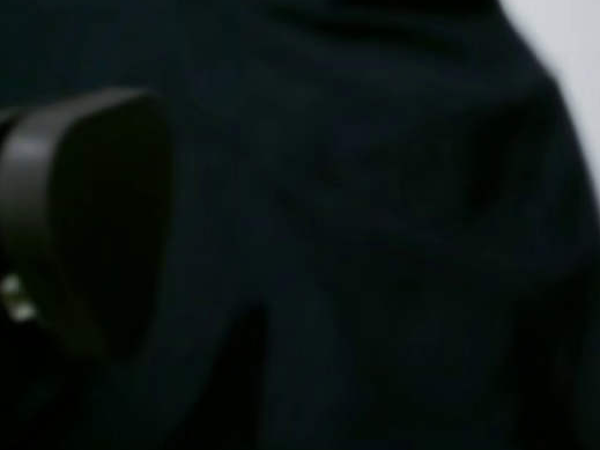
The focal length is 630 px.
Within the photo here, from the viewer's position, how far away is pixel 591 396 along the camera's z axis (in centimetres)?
23.6

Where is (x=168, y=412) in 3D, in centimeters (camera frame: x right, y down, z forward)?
(-4.1, 5.9, 21.3)

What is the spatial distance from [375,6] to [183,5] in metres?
0.076

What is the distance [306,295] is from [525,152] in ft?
0.348

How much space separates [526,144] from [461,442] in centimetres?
11.8

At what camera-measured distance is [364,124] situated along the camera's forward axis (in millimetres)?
238

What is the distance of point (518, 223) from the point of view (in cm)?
24.0

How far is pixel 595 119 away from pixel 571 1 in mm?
62

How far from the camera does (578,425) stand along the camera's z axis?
233mm

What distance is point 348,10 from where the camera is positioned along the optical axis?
0.816ft

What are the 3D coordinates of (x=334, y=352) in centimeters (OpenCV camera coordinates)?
(1.3, 4.3, 22.1)

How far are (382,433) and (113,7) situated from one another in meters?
0.177

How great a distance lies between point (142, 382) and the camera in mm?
212

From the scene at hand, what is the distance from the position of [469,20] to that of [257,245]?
0.439 feet

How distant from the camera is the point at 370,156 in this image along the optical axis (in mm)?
235

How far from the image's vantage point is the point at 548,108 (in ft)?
0.834

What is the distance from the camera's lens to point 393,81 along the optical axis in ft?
0.799

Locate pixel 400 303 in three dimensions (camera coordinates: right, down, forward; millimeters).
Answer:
(37, 28, 226)
